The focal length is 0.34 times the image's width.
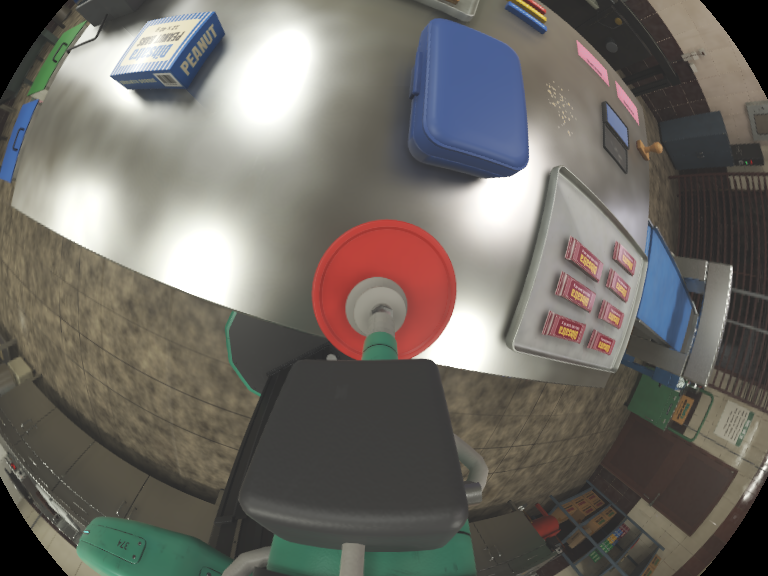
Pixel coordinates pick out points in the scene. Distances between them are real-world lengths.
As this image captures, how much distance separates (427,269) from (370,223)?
0.054 metres

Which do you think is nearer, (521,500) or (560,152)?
(560,152)

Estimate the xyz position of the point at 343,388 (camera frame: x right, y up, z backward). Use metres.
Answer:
(-0.007, -0.018, -0.044)

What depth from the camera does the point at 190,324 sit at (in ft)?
3.361

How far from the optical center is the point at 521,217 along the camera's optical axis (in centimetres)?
32.2

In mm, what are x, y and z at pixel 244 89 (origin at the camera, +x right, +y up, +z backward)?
(-177, 251, -224)

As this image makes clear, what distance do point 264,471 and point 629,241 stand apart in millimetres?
686

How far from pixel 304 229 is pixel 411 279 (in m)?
0.149

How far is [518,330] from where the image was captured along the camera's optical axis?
0.323 m

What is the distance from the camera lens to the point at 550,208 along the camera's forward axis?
31.0 cm

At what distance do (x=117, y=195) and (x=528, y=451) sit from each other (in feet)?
8.738

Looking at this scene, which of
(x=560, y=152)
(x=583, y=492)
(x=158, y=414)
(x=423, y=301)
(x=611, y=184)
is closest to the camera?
(x=423, y=301)

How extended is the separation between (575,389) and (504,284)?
2.151m

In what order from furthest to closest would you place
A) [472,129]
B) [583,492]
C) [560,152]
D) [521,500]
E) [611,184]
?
1. [583,492]
2. [521,500]
3. [611,184]
4. [560,152]
5. [472,129]

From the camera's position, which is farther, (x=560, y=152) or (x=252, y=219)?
(x=560, y=152)

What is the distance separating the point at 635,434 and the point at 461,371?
3.537m

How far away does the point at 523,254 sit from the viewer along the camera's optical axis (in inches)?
13.04

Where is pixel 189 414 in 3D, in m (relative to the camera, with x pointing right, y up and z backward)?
(-1.141, -0.742, -1.080)

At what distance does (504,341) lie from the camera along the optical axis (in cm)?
34.7

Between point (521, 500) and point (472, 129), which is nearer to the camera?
point (472, 129)

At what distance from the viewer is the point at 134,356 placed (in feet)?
3.156

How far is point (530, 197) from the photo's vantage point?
1.052 feet

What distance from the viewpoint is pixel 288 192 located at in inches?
10.27
